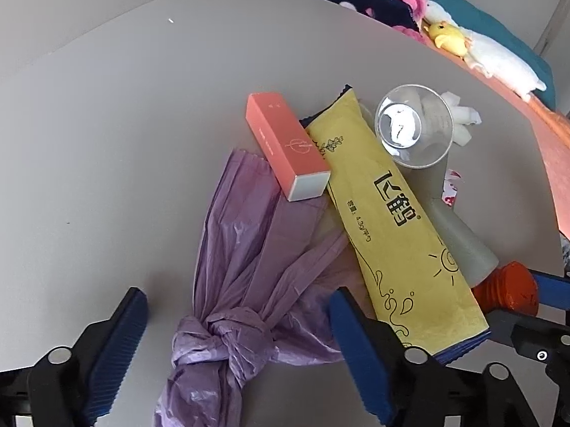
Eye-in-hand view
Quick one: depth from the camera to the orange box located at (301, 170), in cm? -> It's about 13.7 centimeters away.
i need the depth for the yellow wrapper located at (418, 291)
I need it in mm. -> Around 111 millimeters.
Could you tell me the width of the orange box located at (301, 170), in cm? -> Probably around 2.4 centimeters.
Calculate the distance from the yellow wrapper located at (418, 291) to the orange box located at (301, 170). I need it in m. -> I'd say 0.074 meters.
